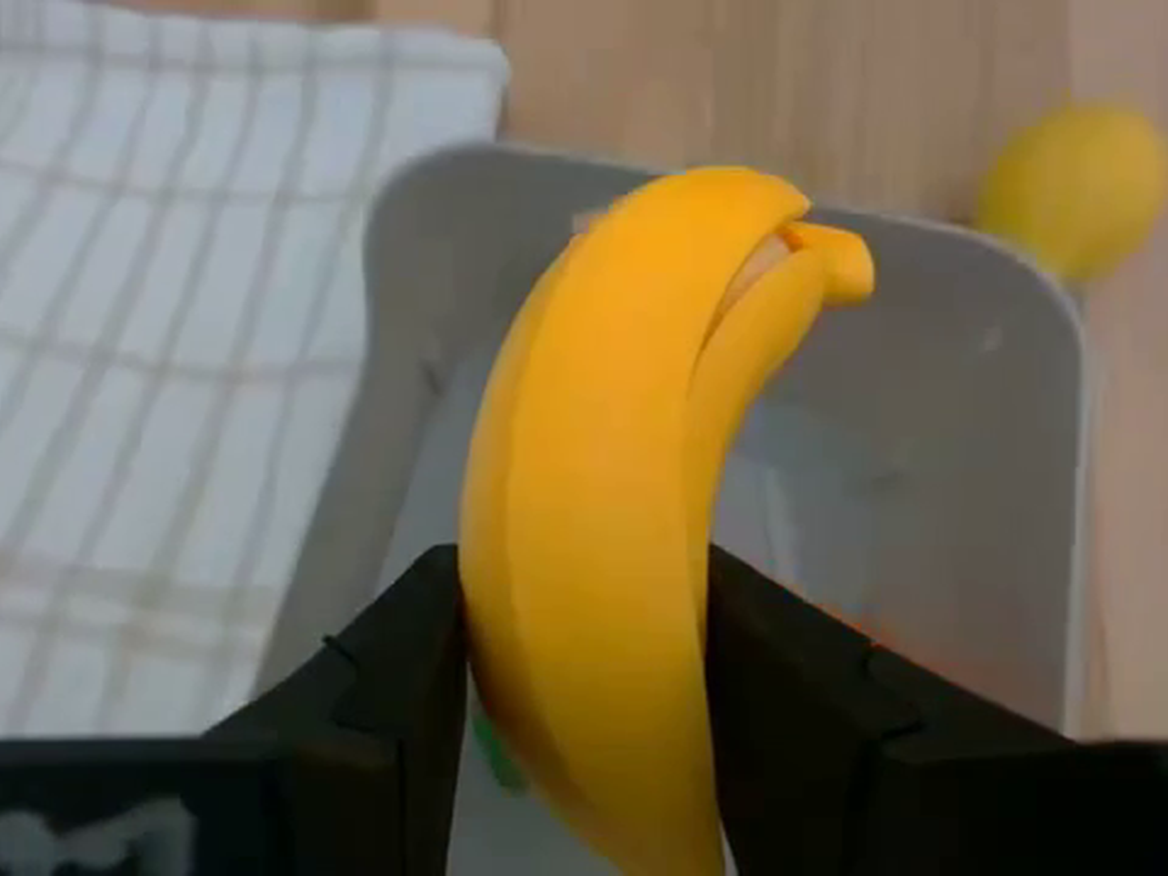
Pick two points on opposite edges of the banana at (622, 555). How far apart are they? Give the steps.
Real size ≈ 8.3 cm
Edge pixels: (556, 814), (722, 168)
Size in the image = sqrt((722 - 556)^2 + (814 - 168)^2) = 667 px
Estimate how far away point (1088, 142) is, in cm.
20.0
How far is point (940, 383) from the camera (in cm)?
17.5
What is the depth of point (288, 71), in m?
0.254
